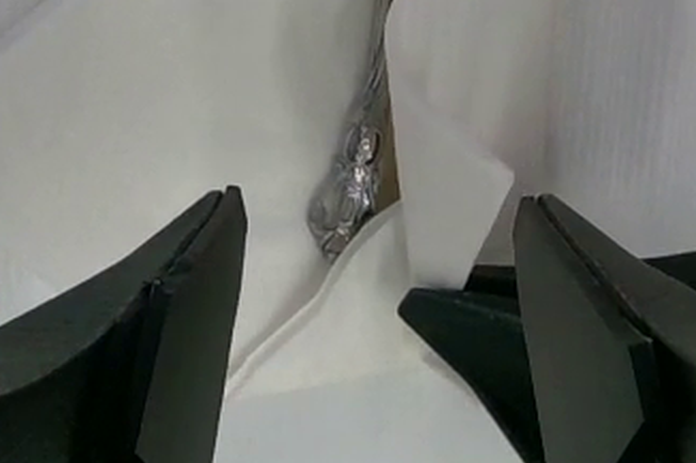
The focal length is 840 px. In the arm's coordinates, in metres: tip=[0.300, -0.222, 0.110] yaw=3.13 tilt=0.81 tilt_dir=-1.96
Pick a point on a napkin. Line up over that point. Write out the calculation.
Napkin: at (193, 65)
Going straight down, the gripper lands at: (258, 140)
Gap right in the picture ≈ -0.018 m
Gap up in the picture ≈ 0.022 m
Picture right, in the arm's axes = (cos(yaw), sin(yaw)) = (cos(3.13), sin(3.13)) = (-1.000, 0.012)
Picture up, in the arm's axes = (-sin(yaw), cos(yaw)) = (-0.012, -1.000)
Move = gap right · picture right + gap up · picture up = -0.018 · (-1.000, 0.012) + 0.022 · (-0.012, -1.000) = (0.018, -0.022) m
Target = tip + move = (0.300, -0.222) + (0.018, -0.022) = (0.318, -0.244) m
Distance to move = √(0.018² + (-0.022)²) = 0.028 m
Lined up before moving (within 0.02 m)? 0.028 ≥ 0.02, so no
